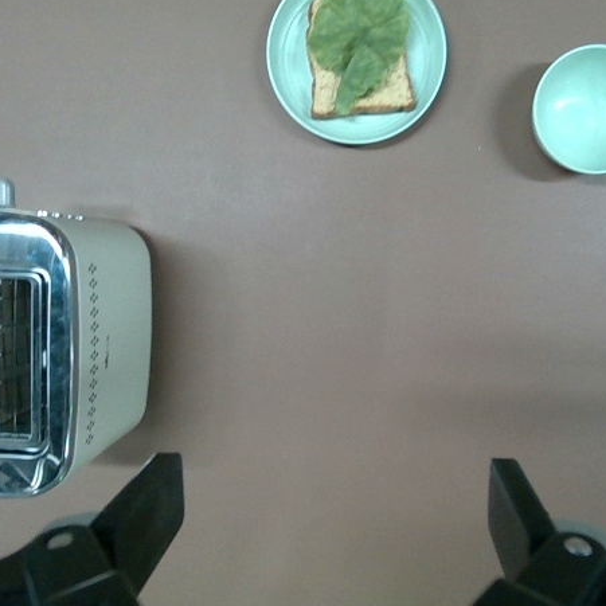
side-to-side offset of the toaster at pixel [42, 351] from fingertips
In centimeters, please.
27.1 centimeters to the left.
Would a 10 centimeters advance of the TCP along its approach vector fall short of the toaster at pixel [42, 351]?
Yes
